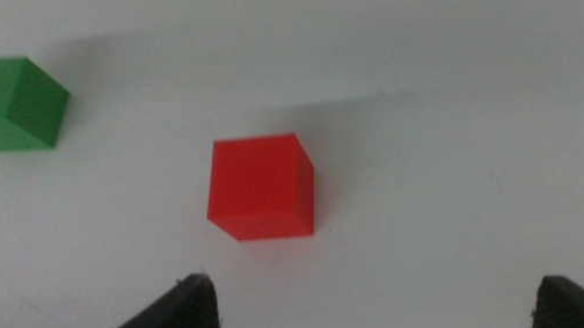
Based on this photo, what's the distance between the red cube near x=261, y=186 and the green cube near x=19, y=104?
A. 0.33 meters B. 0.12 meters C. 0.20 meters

C. 0.20 meters

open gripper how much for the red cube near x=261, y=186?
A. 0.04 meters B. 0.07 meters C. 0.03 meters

B. 0.07 meters

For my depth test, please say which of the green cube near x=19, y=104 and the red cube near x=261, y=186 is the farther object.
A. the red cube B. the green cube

B. the green cube

